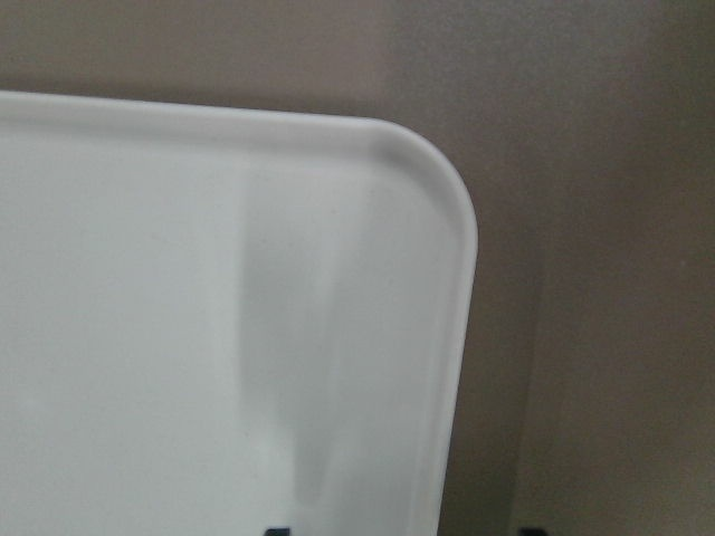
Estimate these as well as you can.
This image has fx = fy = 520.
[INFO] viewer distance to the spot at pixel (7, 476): 8 inches
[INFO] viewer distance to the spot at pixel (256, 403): 7 inches
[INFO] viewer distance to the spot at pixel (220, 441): 7 inches
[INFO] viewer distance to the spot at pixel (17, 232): 8 inches
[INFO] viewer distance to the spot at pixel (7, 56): 7 inches
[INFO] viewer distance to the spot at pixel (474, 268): 6 inches
